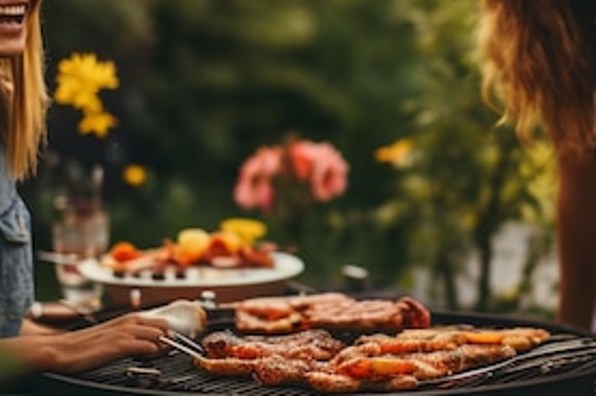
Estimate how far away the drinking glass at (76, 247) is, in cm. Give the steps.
Endpoints: (86, 207), (86, 307)
Actual span ≈ 31.7 cm
Span in the image = 307 - 207 = 100 px
Focal length ≈ 1520 px
Depth = focal length · actual span / span in the image = 1520 · 31.7 / 100 = 481.8 cm
